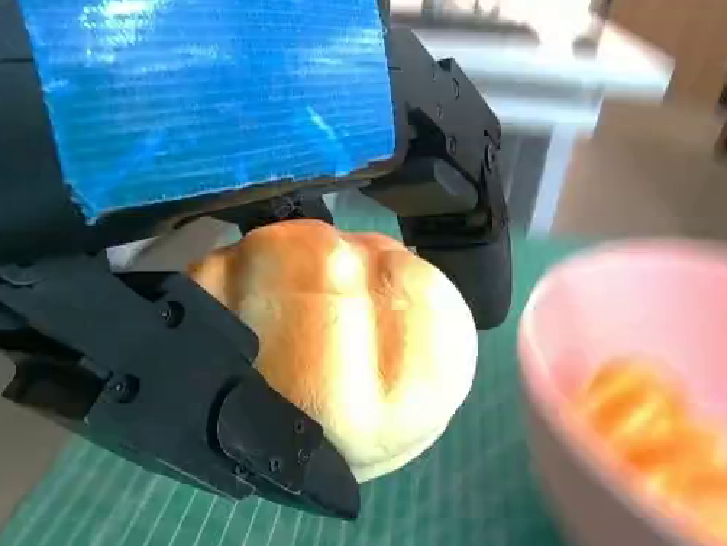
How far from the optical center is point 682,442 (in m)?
0.216

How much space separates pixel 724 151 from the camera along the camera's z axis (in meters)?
2.730

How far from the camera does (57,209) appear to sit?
5.9 centimetres

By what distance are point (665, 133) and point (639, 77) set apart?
233.5cm

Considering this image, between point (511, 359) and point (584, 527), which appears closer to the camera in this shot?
point (584, 527)

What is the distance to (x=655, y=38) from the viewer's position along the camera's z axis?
3249 millimetres

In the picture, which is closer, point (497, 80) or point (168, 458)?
point (168, 458)

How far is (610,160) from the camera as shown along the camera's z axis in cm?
258.3

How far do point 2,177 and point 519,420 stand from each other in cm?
29.1

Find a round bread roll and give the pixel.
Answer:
(338, 345)

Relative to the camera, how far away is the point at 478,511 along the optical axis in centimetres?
25.5

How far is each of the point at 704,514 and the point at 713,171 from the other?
112.39 inches

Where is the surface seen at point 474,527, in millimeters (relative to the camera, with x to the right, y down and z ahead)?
(49, 112, 248)

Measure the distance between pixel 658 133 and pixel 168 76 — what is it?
3414 millimetres

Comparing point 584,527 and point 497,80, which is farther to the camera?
point 497,80

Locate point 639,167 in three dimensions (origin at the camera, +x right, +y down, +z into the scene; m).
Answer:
(1.263, -0.484, 2.517)

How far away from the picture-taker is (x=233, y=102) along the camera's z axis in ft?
0.227

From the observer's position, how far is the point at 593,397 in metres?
0.239
